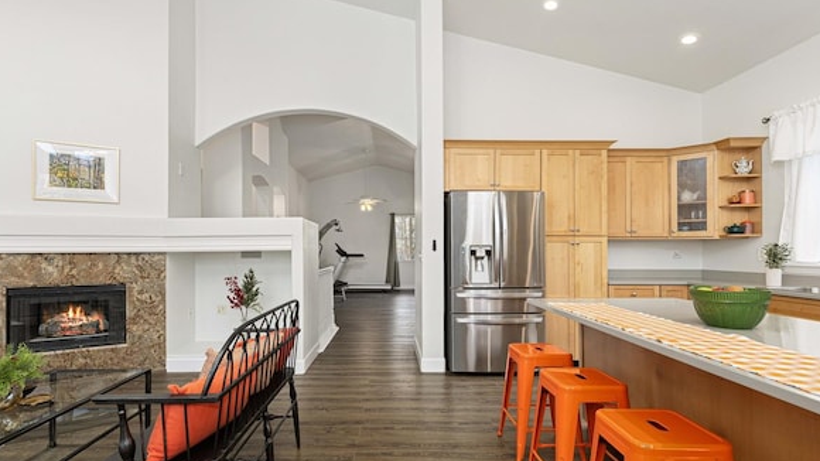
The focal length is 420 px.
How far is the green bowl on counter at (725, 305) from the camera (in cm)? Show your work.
Edges: (689, 295), (771, 298)
True span ~ 32.6 cm
Span in pixels = sqrt((771 - 689)**2 + (298 - 295)**2) = 82 px
Distance = focal length * true span / span in pixels = 420 * 32.6 / 82 = 167.0 cm
